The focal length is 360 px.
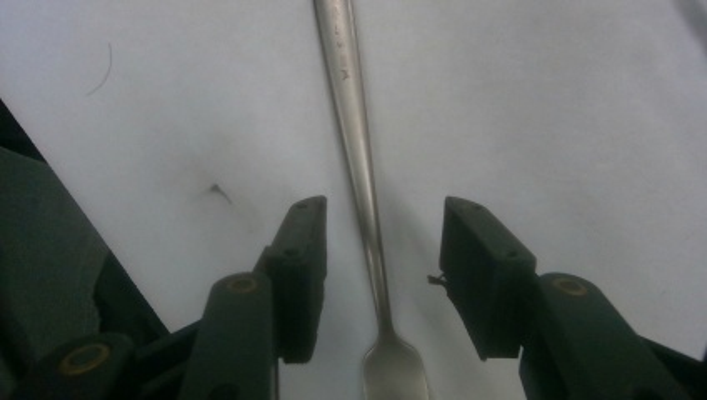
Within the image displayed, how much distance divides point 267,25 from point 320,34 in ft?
0.064

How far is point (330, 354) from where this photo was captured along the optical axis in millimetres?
137

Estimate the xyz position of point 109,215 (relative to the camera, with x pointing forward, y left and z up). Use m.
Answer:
(0.132, 0.090, -0.006)

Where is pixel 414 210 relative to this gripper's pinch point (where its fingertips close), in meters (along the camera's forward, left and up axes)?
(0.021, -0.014, 0.003)

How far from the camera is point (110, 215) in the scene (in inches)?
5.21

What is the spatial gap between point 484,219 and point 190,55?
113mm

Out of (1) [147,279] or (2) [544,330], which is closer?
(2) [544,330]

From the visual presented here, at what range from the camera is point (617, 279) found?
0.135 m

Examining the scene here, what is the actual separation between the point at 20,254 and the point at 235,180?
0.426 feet

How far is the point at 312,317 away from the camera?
0.256 ft

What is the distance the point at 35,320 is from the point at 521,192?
23.1 cm

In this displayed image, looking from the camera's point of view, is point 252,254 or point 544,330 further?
point 252,254

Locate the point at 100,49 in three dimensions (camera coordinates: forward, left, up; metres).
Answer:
(0.128, 0.090, 0.054)

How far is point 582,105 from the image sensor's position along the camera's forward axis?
131mm

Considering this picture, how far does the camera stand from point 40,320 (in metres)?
0.178

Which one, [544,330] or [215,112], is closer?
[544,330]

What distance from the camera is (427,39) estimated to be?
12.9 centimetres

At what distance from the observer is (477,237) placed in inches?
3.11

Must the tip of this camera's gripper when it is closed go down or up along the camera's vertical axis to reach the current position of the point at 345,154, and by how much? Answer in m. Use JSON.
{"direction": "up", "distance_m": 0.023}

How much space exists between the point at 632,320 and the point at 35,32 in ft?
0.795

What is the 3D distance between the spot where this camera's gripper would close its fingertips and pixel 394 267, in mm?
29

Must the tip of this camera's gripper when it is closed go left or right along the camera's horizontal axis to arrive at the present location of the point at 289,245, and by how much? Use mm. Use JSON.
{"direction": "left", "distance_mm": 22}

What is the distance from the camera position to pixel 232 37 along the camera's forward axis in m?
0.128

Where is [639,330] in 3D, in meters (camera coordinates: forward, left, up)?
(0.136, -0.109, -0.050)

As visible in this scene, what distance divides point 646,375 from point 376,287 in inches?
3.59
